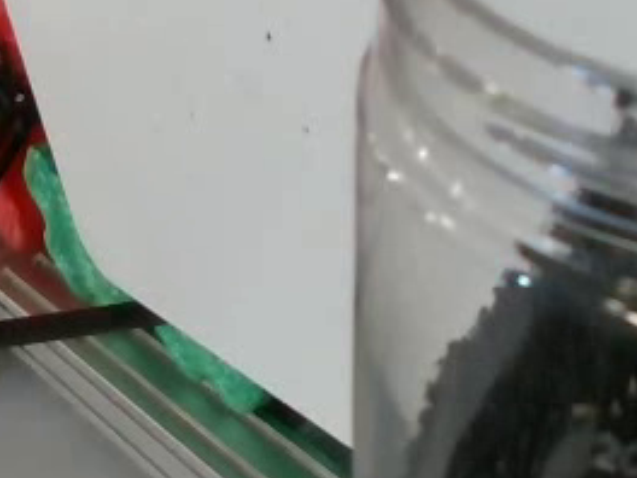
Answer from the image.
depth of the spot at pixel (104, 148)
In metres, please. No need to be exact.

0.72 metres

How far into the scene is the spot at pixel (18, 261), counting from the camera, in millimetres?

1103 millimetres

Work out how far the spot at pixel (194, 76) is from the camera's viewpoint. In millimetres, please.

606 millimetres

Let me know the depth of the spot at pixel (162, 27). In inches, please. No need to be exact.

24 inches

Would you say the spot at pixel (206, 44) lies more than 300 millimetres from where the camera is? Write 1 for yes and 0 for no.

1

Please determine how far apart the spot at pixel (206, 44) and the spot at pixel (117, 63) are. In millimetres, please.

92 millimetres

